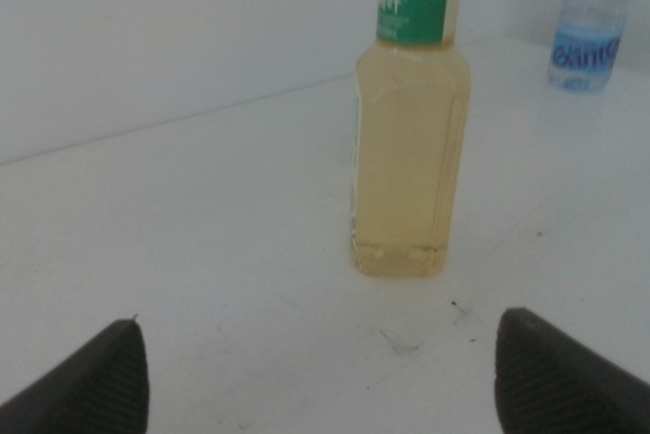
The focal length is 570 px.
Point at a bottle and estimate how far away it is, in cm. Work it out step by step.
Pixel: (411, 66)
Edges: (358, 127), (463, 130)
Size in the image = sqrt((463 - 358)^2 + (130 - 127)^2) = 105 px
Real size: about 5.6 cm
Depth = focal length * real size / size in the image = 570 * 5.6 / 105 = 30.4 cm
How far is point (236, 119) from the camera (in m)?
0.570
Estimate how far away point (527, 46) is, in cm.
74.5
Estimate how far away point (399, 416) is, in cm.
27.8
